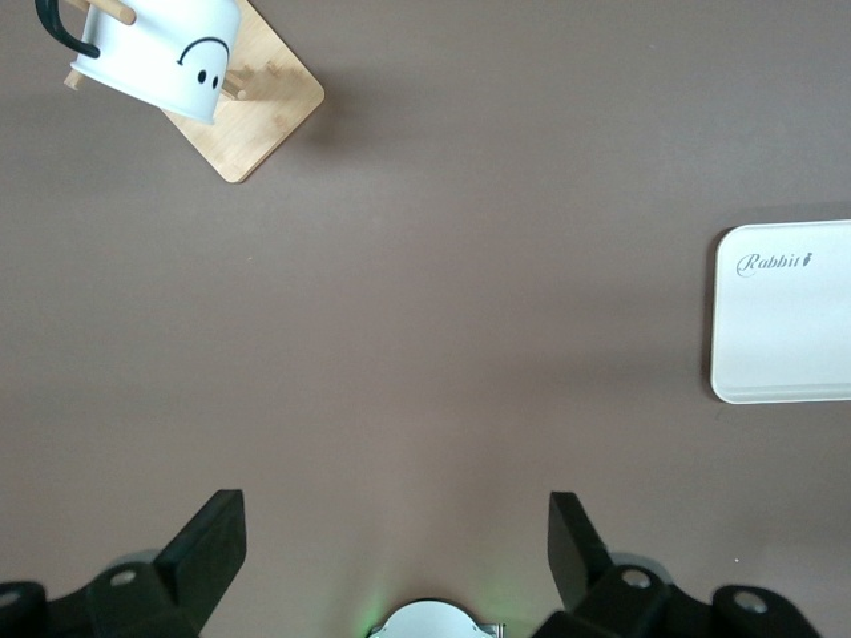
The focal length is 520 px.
Question: How big is the sideways gap from the hand to the cup, and which way, in inches?
Answer: 6.4 to the left

Question: The cup: how far in front of the fingers, along the direction the hand points, in inches? Just the number.
Answer: 7.6

Question: Tell me whether the cup is above or below the gripper axis in the wrist view, and how far. [inches]
Answer: 8.7 up

